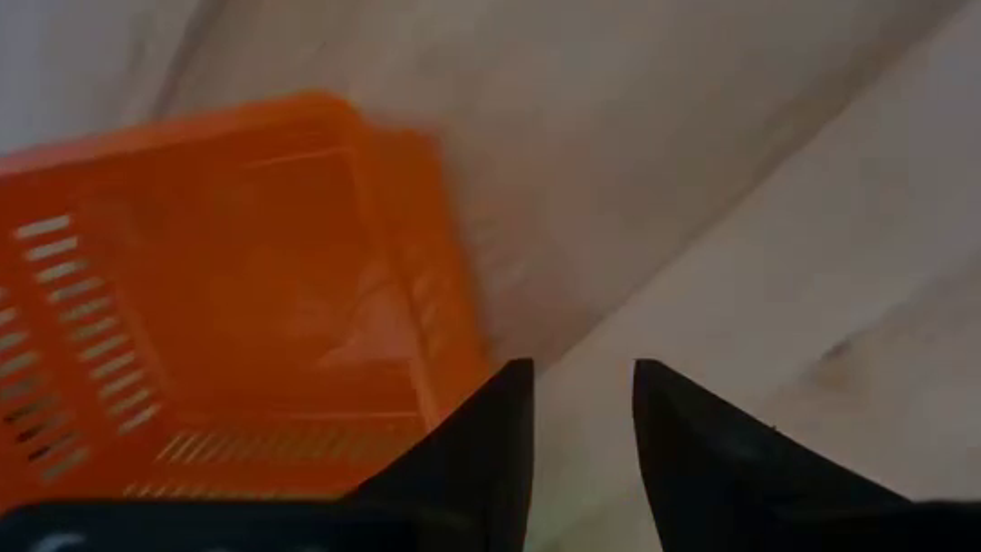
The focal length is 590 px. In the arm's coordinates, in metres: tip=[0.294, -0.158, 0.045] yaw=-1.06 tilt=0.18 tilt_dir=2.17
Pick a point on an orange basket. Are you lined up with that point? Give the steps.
Orange basket: pixel (216, 335)
Spot straight below the gripper: (612, 281)
Error right in the image ≈ -0.138 m
Error up in the image ≈ -0.032 m
Image right, in the arm's axes = (cos(yaw), sin(yaw)) = (cos(-1.06), sin(-1.06)) = (0.489, -0.872)
Image up, in the arm's axes = (-sin(yaw), cos(yaw)) = (0.872, 0.489)
Move = error right * image right + error up * image up = -0.138 * (0.489, -0.872) + (-0.032) * (0.872, 0.489) = (-0.095, 0.105) m
Target = tip + move = (0.294, -0.158) + (-0.095, 0.105) = (0.199, -0.053) m
Length of the move = sqrt((-0.095)^2 + 0.105^2) = 0.142 m
Lined up (within 0.02 m)? 0.142 >= 0.02, so no
